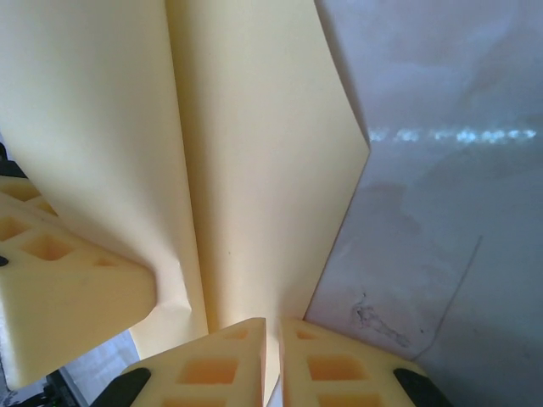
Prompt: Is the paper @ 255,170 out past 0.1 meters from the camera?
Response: No.

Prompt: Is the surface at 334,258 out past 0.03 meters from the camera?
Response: Yes.

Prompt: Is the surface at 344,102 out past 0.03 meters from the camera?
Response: Yes.

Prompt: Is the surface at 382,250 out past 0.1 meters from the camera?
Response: No.

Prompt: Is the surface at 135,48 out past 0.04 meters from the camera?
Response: Yes.

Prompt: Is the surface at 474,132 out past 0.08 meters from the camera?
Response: No.

